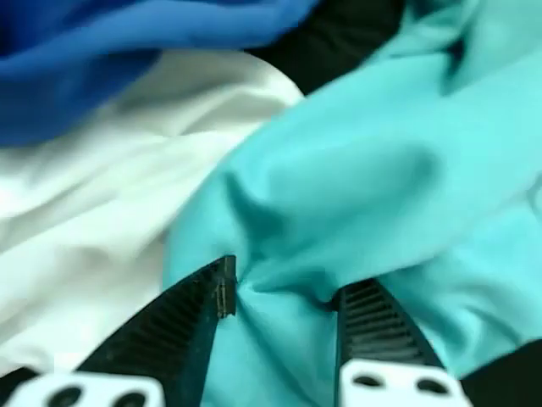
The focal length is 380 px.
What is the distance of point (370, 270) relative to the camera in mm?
113

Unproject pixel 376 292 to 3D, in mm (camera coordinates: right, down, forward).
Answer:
(30, 26, 111)

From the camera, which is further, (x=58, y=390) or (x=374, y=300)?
(x=374, y=300)

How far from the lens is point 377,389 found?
7.2 centimetres

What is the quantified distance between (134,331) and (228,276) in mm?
38

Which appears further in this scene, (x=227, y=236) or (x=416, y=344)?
(x=227, y=236)

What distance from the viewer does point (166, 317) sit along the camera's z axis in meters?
0.098

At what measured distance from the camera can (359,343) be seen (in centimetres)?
8.9

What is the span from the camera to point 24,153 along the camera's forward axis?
163mm

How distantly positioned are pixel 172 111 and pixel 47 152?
0.055m

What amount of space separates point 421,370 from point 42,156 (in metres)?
0.162

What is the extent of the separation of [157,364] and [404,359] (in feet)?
0.177

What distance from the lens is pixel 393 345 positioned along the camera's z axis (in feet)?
0.294

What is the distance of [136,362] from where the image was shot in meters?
0.083

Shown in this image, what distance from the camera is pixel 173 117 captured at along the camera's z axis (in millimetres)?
170

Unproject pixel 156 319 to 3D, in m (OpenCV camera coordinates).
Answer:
(-0.029, 0.029, 0.097)

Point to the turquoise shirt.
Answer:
(381,170)
